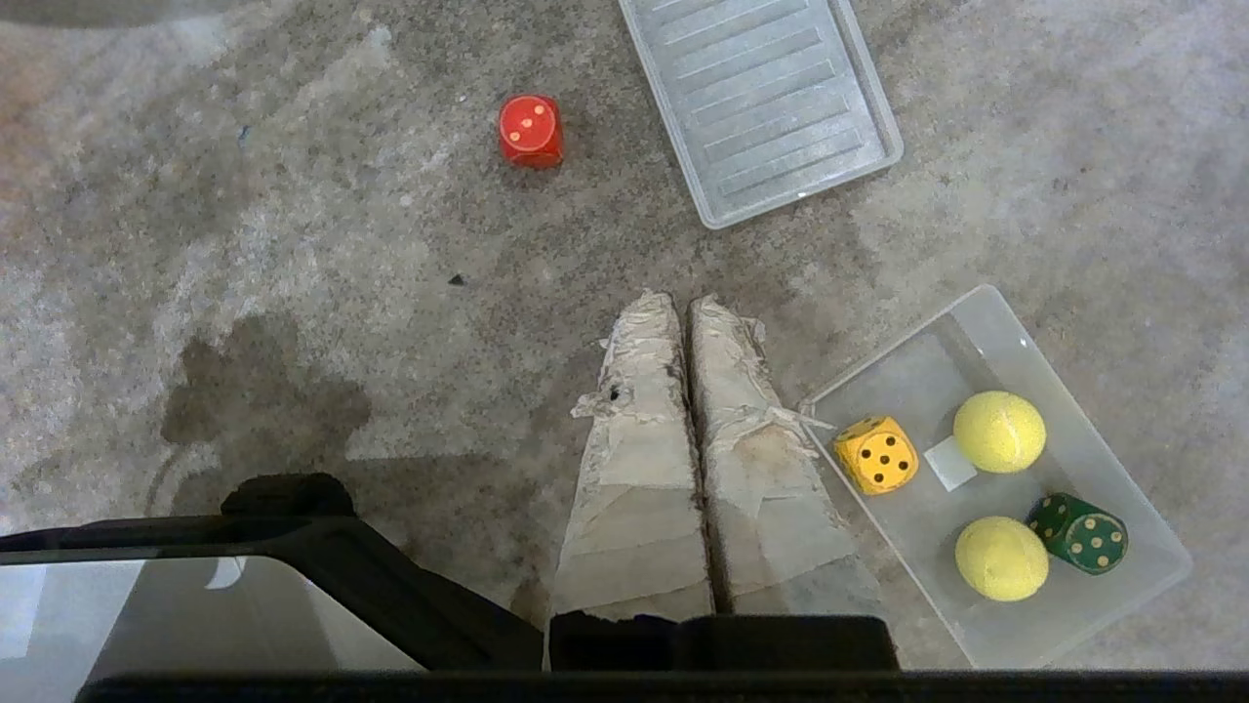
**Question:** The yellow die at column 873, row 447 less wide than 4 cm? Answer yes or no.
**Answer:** No.

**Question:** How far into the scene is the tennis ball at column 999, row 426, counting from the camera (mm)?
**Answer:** 486 mm.

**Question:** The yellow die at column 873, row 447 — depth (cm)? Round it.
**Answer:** 50 cm.

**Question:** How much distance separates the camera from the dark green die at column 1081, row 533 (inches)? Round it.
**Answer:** 19 in.

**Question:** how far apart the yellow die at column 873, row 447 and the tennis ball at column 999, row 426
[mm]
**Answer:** 98 mm.

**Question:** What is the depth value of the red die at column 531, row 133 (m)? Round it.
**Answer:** 0.52 m.

